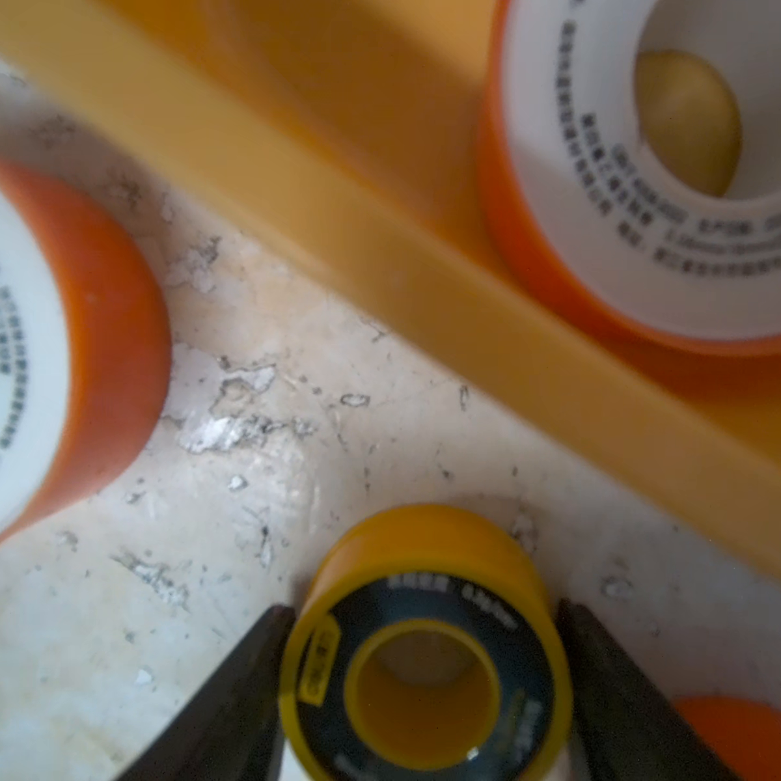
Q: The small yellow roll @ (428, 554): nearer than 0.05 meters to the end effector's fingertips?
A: yes
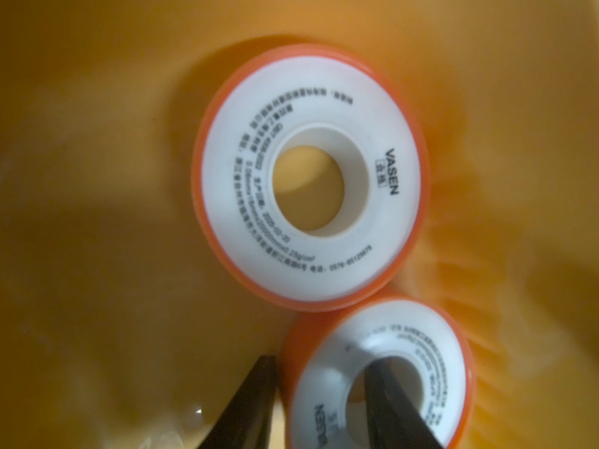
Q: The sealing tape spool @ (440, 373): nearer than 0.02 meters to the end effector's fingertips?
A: no
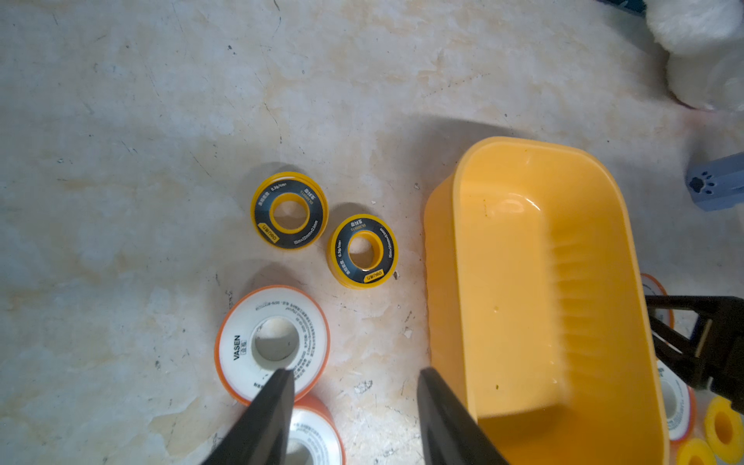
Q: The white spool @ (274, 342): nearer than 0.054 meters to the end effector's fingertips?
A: no
